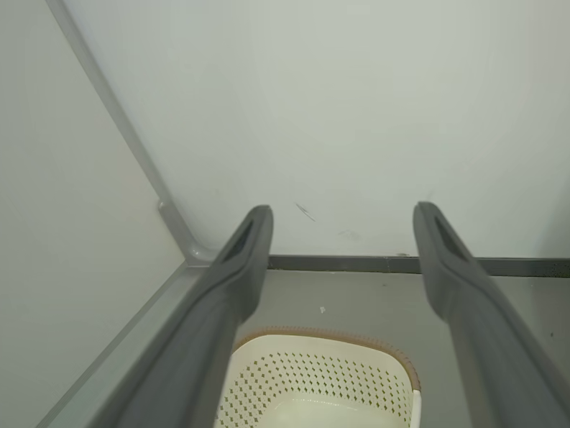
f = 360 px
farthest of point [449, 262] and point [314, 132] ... point [314, 132]
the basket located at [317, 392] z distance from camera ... 56.9 cm
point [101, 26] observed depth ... 64.2 cm
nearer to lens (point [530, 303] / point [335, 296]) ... point [530, 303]
